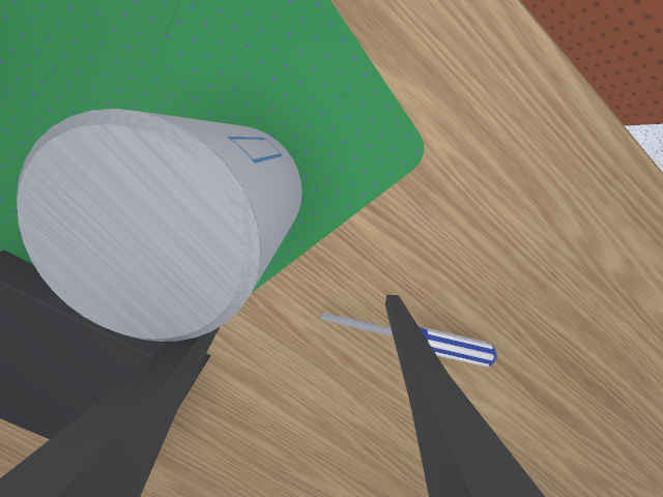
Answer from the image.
The planar move that aligns the end effector with the can near <154, 217> is 39 millimeters left and 52 millimeters up.
The horizontal and vertical correction to target the box near <57, 354> is 180 millimeters left and 71 millimeters down.
The box near <57, 354> sits 211 millimeters from the camera.
To bring the tool in line with the screwdriver near <436, 340>, nudge it right.
Considering the spot at <401, 176> and the spot at <200, 41>, the one nearest the gripper tips turns out to be the spot at <401, 176>.
